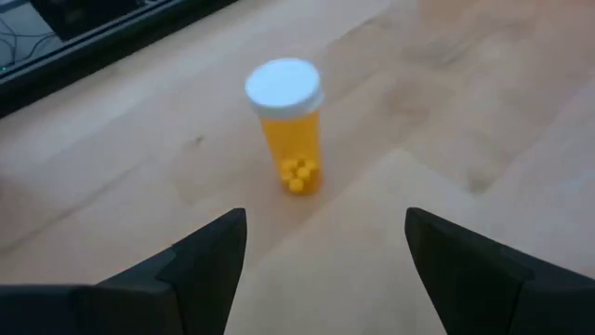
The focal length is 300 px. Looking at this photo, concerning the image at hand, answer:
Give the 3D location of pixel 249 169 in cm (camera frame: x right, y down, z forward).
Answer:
(-2.7, 0.0, 16.2)

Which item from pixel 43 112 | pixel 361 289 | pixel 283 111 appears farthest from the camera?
pixel 43 112

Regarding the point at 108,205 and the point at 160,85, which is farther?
the point at 160,85

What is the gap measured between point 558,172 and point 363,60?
0.420 ft

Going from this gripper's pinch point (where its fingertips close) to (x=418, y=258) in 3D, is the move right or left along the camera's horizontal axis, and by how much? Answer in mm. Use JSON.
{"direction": "right", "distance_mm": 28}

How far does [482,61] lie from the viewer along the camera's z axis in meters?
0.196

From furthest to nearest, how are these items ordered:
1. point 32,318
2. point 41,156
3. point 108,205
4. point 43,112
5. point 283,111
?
point 43,112 → point 41,156 → point 108,205 → point 283,111 → point 32,318

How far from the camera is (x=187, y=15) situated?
0.823 feet

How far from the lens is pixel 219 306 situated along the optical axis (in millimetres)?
82

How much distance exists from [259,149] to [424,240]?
0.104m

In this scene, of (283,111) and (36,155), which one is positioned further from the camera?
(36,155)

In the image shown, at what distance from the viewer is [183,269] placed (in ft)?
0.210

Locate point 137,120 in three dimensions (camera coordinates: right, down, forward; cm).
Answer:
(-10.5, -3.2, 19.2)

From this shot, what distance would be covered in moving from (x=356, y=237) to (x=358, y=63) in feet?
0.410

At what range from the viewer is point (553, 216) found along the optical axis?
0.436 feet

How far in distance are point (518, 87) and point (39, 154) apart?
0.294 m

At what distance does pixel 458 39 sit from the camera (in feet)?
0.694

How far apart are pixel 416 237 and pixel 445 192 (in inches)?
2.28

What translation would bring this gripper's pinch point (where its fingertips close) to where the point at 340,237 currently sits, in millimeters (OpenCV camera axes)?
(8, 11, 26)

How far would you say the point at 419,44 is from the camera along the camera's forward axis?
21.2cm

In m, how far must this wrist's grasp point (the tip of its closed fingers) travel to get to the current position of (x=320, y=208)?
0.036

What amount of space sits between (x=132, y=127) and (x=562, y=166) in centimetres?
24.1

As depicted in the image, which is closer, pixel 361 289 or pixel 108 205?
pixel 361 289

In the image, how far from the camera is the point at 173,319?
0.059m

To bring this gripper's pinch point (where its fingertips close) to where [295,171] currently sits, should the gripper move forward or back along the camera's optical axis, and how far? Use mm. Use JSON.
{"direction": "forward", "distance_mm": 25}

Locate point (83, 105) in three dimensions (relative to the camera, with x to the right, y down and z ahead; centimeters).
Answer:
(-15.0, -4.5, 20.6)

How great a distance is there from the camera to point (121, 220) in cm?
15.1
